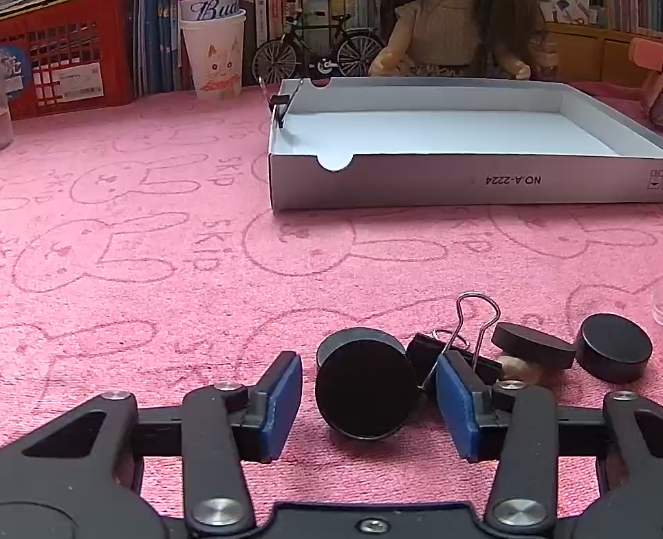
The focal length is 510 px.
<question>Estimate how far from the lens the black round disc at (366,391) is.</question>
<answer>15.5 centimeters</answer>
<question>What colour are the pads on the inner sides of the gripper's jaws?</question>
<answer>The pads on the inner sides of the gripper's jaws are blue.</answer>
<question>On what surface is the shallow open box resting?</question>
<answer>The box is resting on a pink cloth printed with outlined rabbit designs.</answer>
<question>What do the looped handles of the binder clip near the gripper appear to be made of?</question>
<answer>Metal wire</answer>
